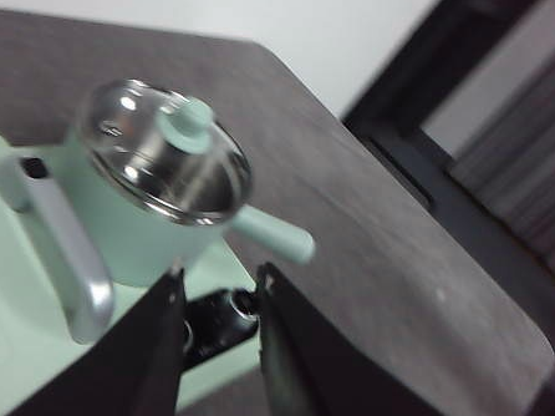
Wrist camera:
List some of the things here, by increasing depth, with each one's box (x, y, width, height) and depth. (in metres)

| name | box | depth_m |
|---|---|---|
| black plastic part | [20, 157, 30, 22] | 0.396 |
| mint green pot | [50, 96, 265, 190] | 0.421 |
| light green handle | [156, 97, 59, 57] | 0.440 |
| black plastic part | [184, 289, 75, 81] | 0.465 |
| light green handle | [231, 206, 84, 57] | 0.503 |

